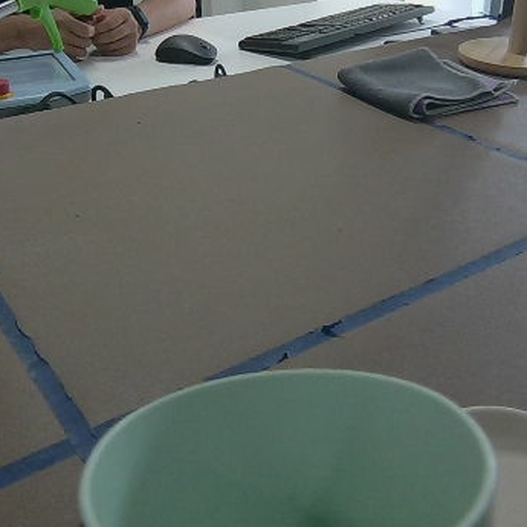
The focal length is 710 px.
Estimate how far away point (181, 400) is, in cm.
17.1
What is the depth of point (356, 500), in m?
0.17
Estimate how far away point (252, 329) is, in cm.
35.5
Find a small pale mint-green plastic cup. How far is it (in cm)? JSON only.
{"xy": [301, 446], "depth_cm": 17.7}
